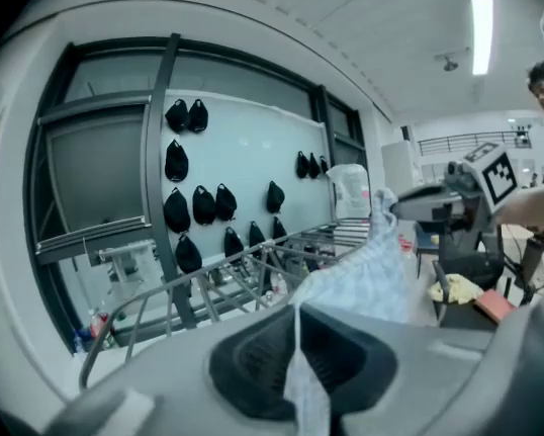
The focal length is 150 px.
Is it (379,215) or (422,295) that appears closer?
(379,215)

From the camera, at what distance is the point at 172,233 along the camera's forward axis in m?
0.88

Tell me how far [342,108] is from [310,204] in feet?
5.98

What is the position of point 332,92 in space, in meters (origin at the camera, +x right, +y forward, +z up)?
(0.776, 1.708, 1.774)

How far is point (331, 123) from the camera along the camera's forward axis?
160.0 cm

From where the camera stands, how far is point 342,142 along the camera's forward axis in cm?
177.8

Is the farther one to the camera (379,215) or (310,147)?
(310,147)

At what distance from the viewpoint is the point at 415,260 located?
1.15 meters

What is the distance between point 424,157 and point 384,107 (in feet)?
13.88

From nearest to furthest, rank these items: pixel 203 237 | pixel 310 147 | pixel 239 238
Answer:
pixel 203 237 → pixel 239 238 → pixel 310 147

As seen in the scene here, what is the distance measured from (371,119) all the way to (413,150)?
0.82m

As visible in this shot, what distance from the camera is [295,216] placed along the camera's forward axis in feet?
4.66

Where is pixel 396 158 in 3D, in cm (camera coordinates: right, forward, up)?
(178.4, 173.3, 91.4)

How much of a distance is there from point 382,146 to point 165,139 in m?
2.66

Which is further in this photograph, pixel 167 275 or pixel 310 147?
pixel 310 147

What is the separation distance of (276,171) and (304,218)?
526 mm

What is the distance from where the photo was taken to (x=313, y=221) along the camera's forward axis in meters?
1.55

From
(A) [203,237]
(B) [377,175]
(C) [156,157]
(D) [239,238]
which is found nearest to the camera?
(C) [156,157]

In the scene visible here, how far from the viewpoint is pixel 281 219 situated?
1.33 metres

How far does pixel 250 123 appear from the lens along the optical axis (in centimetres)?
117.7

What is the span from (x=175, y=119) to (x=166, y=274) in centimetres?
93.3

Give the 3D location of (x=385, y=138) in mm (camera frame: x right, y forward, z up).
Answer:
(1983, 2143, 1488)

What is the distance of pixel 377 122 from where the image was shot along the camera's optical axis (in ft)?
6.45
